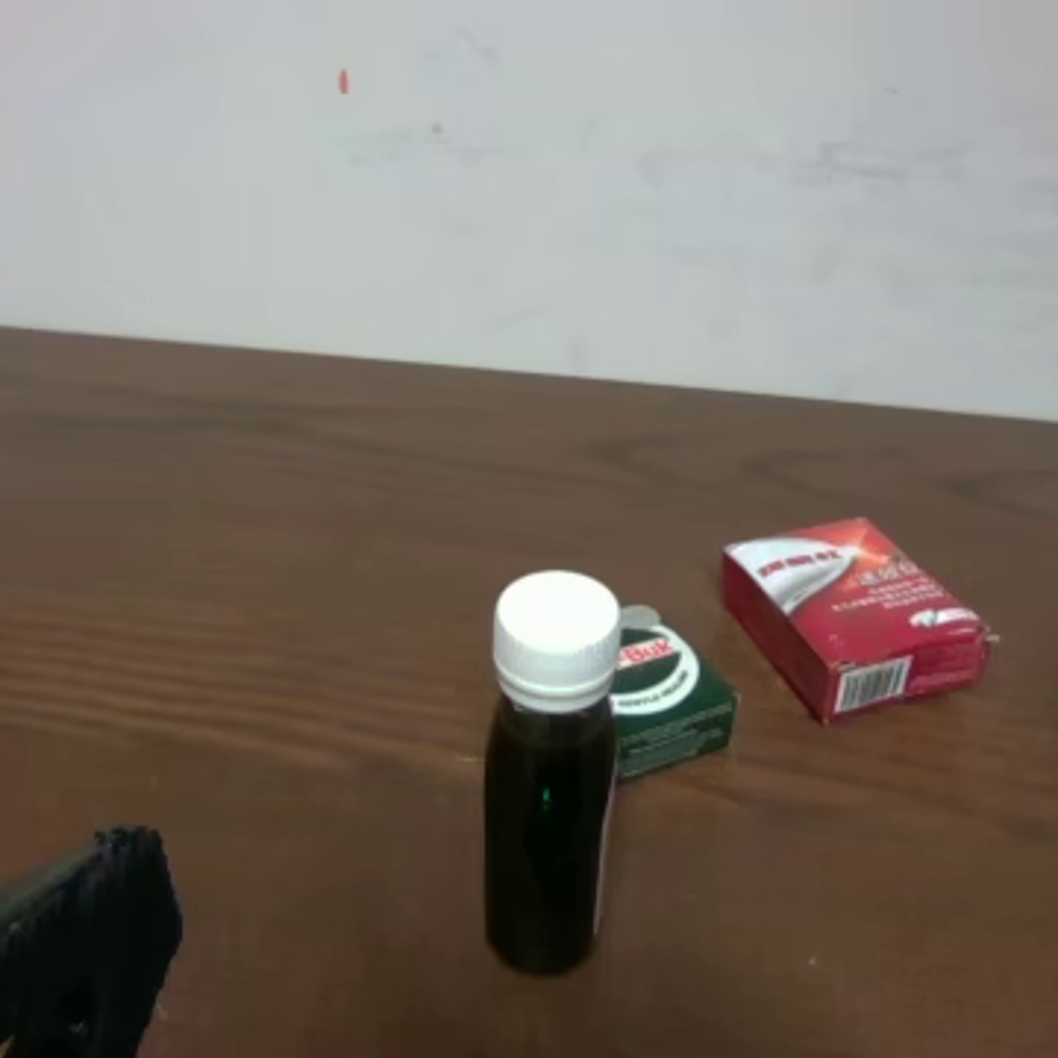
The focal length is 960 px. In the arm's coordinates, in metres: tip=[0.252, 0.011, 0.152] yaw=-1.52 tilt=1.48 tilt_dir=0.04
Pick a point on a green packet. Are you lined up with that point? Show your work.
Green packet: pixel (671, 695)
Going straight down, the gripper lands: below the image
Offset right in the image ≈ 0.035 m
Offset up in the image ≈ 0.183 m
Image right, in the arm's axes = (cos(yaw), sin(yaw)) = (cos(-1.52), sin(-1.52)) = (0.051, -0.999)
Image up, in the arm's axes = (-sin(yaw), cos(yaw)) = (0.999, 0.051)
Move = offset right × image right + offset up × image up = 0.035 × (0.051, -0.999) + 0.183 × (0.999, 0.051) = (0.185, -0.026) m
New position = tip + move = (0.252, 0.011) + (0.185, -0.026) = (0.437, -0.015) m
Length of the move = √(0.185² + (-0.026)²) = 0.187 m
Lined up (within 0.02 m)? 0.187 ≥ 0.02, so no
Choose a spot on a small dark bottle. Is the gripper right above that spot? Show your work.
Small dark bottle: pixel (553, 621)
Going straight down, the gripper lands: below the image
Offset right in the image ≈ -0.006 m
Offset up in the image ≈ 0.108 m
Image right, in the arm's axes = (cos(yaw), sin(yaw)) = (cos(-1.52), sin(-1.52)) = (0.051, -0.999)
Image up, in the arm's axes = (-sin(yaw), cos(yaw)) = (0.999, 0.051)
Move = offset right × image right + offset up × image up = -0.006 × (0.051, -0.999) + 0.108 × (0.999, 0.051) = (0.108, 0.012) m
New position = tip + move = (0.252, 0.011) + (0.108, 0.012) = (0.360, 0.023) m
Length of the move = √(0.108² + 0.012²) = 0.109 m
Lined up (within 0.02 m)? 0.109 ≥ 0.02, so no
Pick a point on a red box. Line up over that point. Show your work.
Red box: pixel (874, 642)
Going straight down, the gripper lands: below the image
Offset right in the image ≈ 0.111 m
Offset up in the image ≈ 0.213 m
Image right, in the arm's axes = (cos(yaw), sin(yaw)) = (cos(-1.52), sin(-1.52)) = (0.051, -0.999)
Image up, in the arm's axes = (-sin(yaw), cos(yaw)) = (0.999, 0.051)
Move = offset right × image right + offset up × image up = 0.111 × (0.051, -0.999) + 0.213 × (0.999, 0.051) = (0.218, -0.100) m
New position = tip + move = (0.252, 0.011) + (0.218, -0.100) = (0.470, -0.089) m
Length of the move = √(0.218² + (-0.100)²) = 0.240 m
Lined up before moving (within 0.02 m)? 0.240 ≥ 0.02, so no
